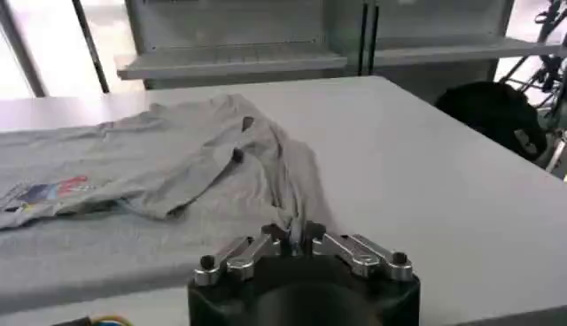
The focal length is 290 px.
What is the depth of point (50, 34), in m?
1.547
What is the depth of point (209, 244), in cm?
24.9
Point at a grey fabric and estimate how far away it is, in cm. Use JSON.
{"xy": [75, 257], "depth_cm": 23.9}
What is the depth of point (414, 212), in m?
0.278
